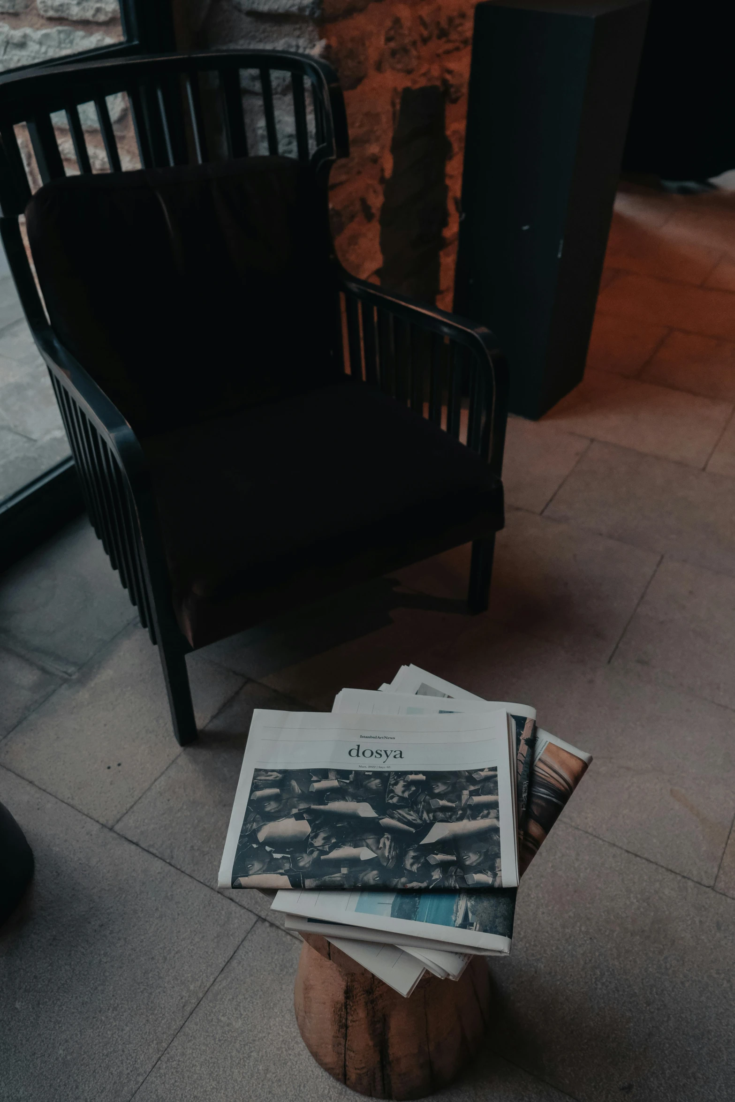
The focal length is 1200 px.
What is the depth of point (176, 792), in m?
1.949
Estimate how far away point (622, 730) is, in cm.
204.5
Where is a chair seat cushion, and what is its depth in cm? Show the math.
Pixel: (308, 504)
Edge pixels: (163, 537), (481, 461)
Span in the image = √((481 − 163)² + (537 − 461)²) = 327 px
Physical span ≈ 53.0 cm
Distance = focal length × physical span / span in the image = 1200 × 53.0 / 327 = 194.5 cm
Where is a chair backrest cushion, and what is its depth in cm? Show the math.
Pixel: (191, 284)
Edge pixels: (34, 258), (336, 311)
Span in the image = √((336 − 34)² + (311 − 258)²) = 307 px
Physical span ≈ 54.0 cm
Distance = focal length × physical span / span in the image = 1200 × 54.0 / 307 = 211.1 cm
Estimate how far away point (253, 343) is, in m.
2.181
